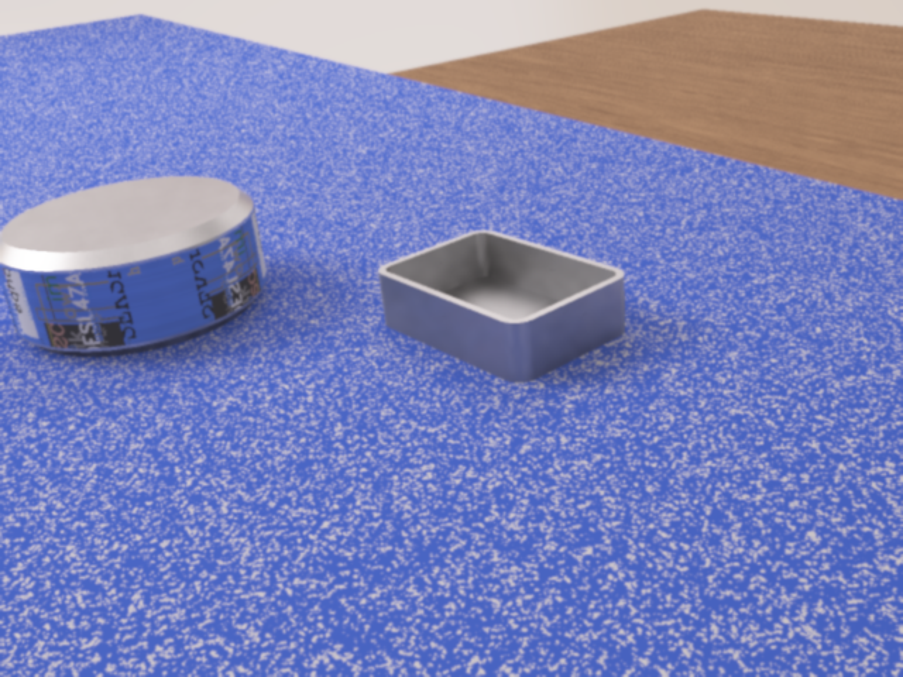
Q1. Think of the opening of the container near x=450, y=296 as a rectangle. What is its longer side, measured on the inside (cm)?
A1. 6.1

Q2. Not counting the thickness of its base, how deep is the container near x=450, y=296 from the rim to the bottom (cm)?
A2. 1.6

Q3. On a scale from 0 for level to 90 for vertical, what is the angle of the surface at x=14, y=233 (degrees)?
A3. 0

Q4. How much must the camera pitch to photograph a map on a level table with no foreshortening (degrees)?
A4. 64

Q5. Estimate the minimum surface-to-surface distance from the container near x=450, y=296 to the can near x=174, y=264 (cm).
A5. 4.8

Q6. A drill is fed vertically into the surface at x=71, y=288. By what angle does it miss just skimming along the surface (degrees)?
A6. 0

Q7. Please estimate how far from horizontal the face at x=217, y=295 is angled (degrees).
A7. 90

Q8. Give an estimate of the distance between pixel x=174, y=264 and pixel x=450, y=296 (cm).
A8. 8.7

